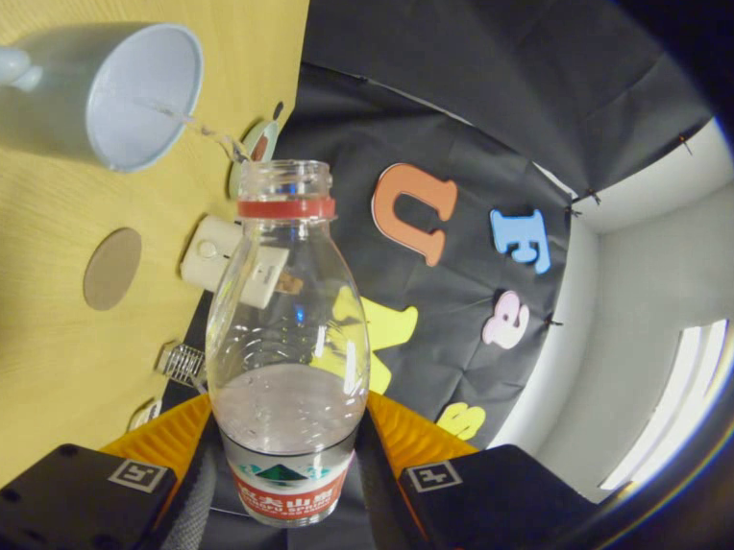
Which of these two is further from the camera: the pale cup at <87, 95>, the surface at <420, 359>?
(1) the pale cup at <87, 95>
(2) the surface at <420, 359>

(2)

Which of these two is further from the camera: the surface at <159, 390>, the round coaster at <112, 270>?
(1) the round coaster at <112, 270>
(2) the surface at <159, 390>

(2)

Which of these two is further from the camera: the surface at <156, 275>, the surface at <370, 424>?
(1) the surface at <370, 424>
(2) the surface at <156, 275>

(2)

